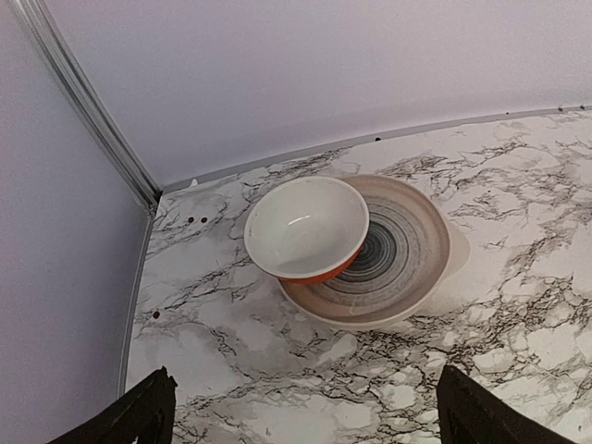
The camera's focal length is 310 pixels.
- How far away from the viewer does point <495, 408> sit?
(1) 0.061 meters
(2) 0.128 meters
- 1
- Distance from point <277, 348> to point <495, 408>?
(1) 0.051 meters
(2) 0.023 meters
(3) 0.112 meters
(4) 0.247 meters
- 4
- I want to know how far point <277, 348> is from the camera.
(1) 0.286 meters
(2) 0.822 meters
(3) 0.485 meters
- 1
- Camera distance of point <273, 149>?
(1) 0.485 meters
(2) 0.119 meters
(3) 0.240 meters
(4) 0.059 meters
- 1
